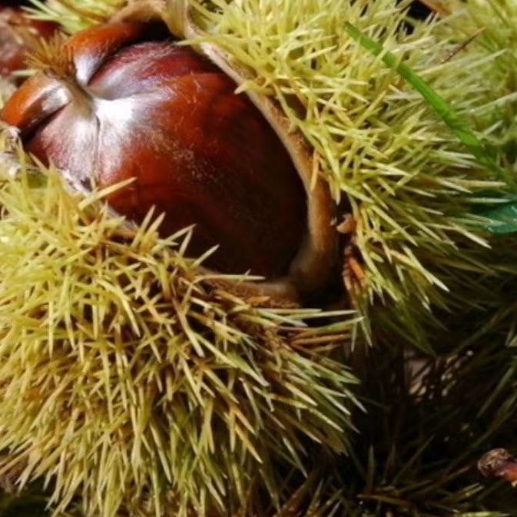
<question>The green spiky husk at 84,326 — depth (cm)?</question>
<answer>About 18.0 cm.</answer>
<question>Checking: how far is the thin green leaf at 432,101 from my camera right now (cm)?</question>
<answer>About 18.7 cm.</answer>
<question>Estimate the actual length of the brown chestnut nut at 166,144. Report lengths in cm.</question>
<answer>About 3.2 cm.</answer>
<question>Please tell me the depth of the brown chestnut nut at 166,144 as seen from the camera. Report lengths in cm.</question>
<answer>About 18.7 cm.</answer>
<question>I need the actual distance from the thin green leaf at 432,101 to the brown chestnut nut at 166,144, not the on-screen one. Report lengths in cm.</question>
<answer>About 2.7 cm.</answer>
